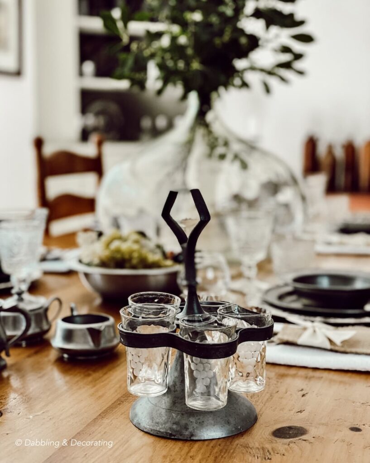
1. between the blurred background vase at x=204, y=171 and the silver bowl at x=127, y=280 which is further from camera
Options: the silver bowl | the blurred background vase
the blurred background vase
